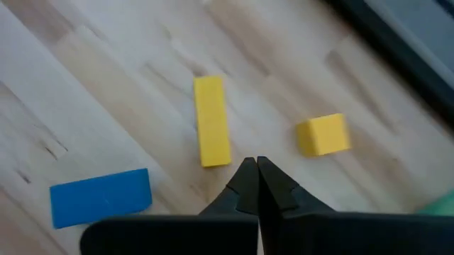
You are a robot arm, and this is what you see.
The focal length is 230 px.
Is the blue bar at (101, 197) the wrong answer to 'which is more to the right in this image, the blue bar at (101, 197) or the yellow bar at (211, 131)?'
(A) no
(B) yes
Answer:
B
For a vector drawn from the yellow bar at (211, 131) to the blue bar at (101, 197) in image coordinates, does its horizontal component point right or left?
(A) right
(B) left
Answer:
B
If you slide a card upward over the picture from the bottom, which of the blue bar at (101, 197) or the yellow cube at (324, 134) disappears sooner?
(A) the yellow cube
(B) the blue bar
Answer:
B
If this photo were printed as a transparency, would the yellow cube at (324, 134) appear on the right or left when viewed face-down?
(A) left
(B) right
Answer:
A
